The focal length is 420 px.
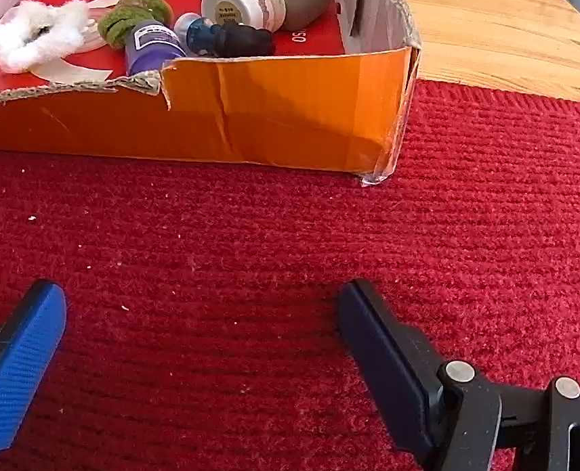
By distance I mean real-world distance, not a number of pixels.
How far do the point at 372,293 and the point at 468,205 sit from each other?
0.070 metres

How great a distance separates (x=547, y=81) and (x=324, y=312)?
0.732ft

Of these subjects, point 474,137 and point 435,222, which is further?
point 474,137

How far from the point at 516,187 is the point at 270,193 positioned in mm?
105

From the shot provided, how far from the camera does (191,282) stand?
127 millimetres

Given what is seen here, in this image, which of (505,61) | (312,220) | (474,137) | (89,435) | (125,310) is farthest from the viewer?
(505,61)

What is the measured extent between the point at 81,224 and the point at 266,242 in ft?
0.217

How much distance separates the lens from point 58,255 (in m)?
0.128

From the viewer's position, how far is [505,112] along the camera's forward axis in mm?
189

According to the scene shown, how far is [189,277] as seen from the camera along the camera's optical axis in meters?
0.128

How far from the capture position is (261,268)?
0.433 ft

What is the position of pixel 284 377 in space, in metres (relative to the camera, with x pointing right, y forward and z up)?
(0.000, 0.112, -0.040)

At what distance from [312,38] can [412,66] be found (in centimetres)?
11.4

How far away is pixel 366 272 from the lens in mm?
133

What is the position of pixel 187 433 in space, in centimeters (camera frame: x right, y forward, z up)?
(-2.4, 10.1, -5.4)

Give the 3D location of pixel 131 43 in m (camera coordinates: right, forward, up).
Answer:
(-0.068, 0.161, 0.085)

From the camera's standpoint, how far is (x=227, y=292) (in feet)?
0.414

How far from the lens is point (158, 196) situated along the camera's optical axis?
14.6cm

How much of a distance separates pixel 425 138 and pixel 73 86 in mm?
141

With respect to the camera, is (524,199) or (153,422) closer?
(153,422)

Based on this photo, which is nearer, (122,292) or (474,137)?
(122,292)

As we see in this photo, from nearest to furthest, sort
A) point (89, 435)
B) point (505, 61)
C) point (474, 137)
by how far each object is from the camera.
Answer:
point (89, 435) → point (474, 137) → point (505, 61)

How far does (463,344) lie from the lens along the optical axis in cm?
12.0
